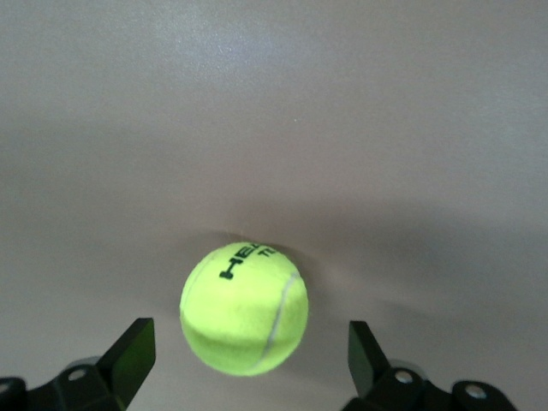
How much distance separates the camera from the tennis ball at (244, 299)?
=> 5.6 inches
What lateral and vertical jog brings the TCP onto the line toward the tennis ball at (244, 299)?
=> 0.1 inches to the left, then 0.9 inches up
